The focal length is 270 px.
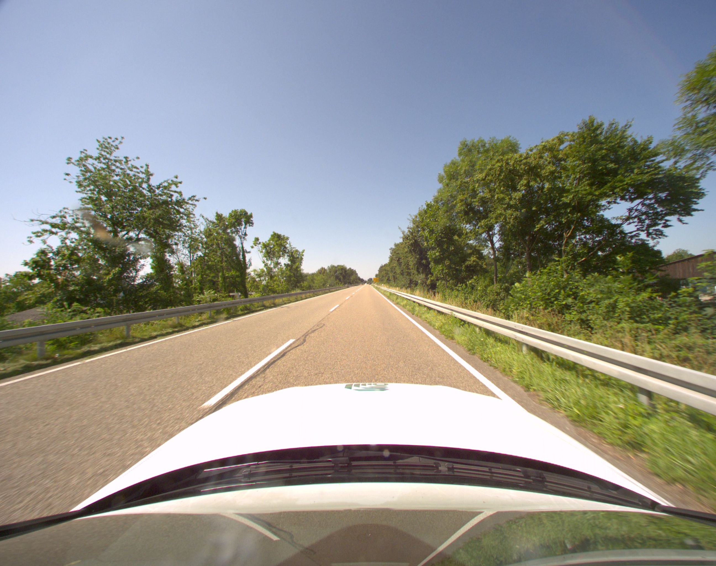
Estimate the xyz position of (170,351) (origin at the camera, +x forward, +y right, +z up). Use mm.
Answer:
(6275, -4516, -1630)

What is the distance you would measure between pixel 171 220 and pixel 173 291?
4.71m

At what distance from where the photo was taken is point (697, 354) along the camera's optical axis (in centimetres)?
456

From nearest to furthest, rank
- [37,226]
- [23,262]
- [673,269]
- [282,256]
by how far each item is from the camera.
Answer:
[23,262]
[37,226]
[673,269]
[282,256]

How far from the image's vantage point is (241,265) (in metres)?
34.1

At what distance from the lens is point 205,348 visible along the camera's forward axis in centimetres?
659

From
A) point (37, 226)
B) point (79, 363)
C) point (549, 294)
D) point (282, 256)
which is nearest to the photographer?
point (79, 363)

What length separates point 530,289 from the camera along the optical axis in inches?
347

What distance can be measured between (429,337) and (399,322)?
294 cm

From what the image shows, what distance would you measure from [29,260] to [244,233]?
2364 centimetres

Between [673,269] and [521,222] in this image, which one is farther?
[673,269]

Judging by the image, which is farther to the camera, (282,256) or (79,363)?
(282,256)

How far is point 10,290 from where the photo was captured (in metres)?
56.1

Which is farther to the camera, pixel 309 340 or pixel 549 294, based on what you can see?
pixel 549 294

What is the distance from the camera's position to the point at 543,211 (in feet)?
43.4

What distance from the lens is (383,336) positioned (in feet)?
24.9

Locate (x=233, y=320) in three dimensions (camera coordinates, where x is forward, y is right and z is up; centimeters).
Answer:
(1161, -561, -168)

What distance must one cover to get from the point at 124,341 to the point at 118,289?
956cm

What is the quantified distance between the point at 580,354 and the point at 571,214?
9928mm

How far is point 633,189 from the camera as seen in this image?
28.9 ft

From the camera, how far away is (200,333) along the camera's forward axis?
8615 millimetres

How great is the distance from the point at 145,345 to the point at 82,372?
2.33 m

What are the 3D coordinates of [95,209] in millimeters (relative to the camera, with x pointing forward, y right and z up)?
(14872, -14874, 3918)
